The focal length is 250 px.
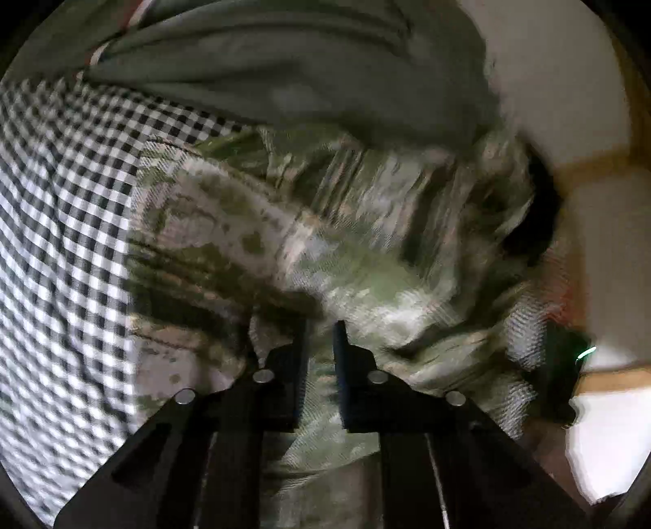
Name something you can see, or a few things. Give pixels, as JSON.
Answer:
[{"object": "grey-green cloth", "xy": [265, 61]}, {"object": "green light", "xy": [586, 353]}, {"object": "black-and-white checked cloth", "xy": [61, 243]}]

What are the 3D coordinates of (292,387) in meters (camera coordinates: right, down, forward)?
(-0.010, 0.039, 0.076)

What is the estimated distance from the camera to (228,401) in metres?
0.066

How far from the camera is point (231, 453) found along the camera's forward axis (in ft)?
0.154

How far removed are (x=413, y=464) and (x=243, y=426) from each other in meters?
0.046

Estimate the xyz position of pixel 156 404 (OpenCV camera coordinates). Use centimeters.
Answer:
(-10.3, 8.5, 11.3)

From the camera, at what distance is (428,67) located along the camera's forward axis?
15.1cm

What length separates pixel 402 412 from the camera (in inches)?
2.47

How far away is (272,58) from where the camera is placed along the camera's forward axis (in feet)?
0.375

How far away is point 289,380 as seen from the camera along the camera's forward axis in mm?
79

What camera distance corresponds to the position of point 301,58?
0.393 ft

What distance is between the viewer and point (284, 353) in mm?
94
